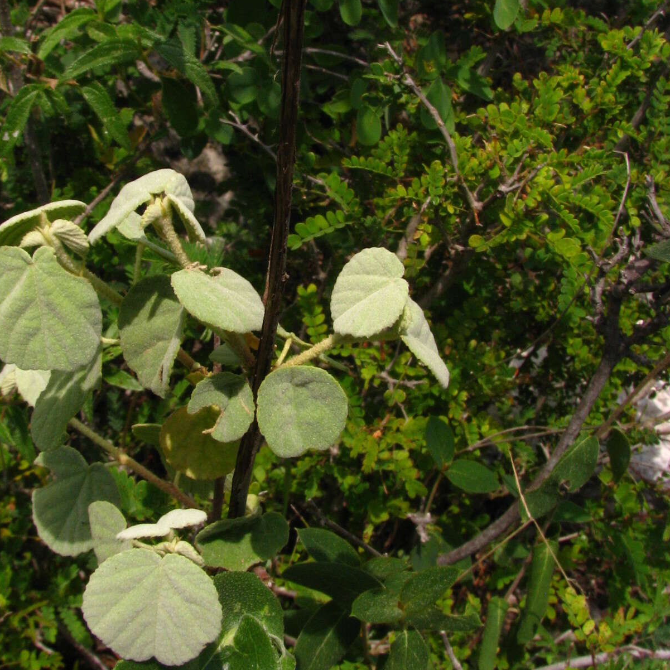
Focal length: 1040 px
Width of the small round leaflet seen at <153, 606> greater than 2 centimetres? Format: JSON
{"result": true}
